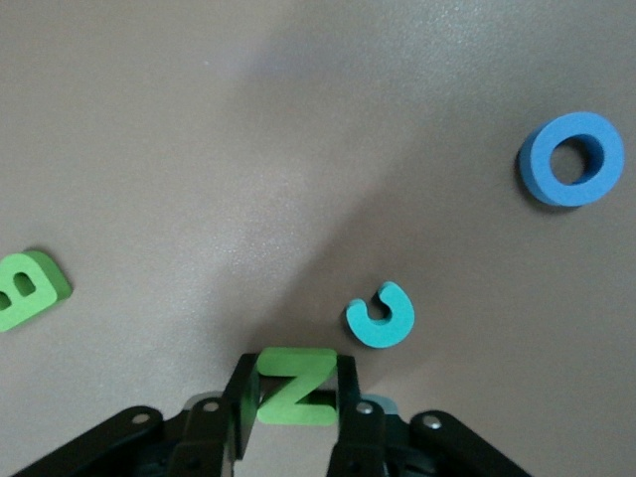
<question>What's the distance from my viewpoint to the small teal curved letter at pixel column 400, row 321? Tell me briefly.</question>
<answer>Around 5.7 inches.</answer>
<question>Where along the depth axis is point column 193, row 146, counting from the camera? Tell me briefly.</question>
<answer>Roughly 5.8 inches from the viewpoint.</answer>
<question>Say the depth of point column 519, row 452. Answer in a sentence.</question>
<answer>Point column 519, row 452 sits about 6.2 inches away.</answer>
